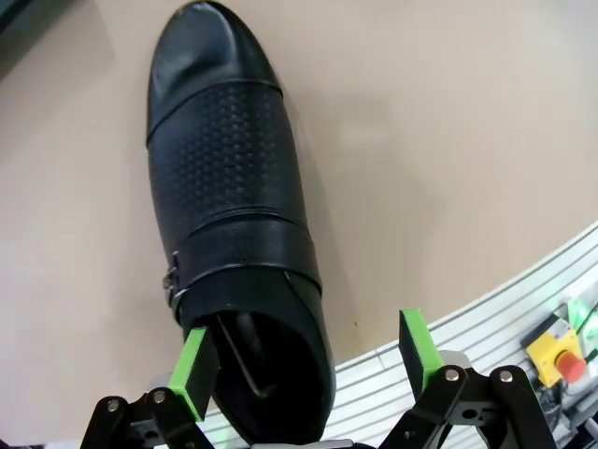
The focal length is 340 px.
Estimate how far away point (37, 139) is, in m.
0.199
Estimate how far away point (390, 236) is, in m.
0.226
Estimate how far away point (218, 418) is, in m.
0.436
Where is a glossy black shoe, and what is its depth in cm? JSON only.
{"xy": [244, 280], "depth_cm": 13.5}
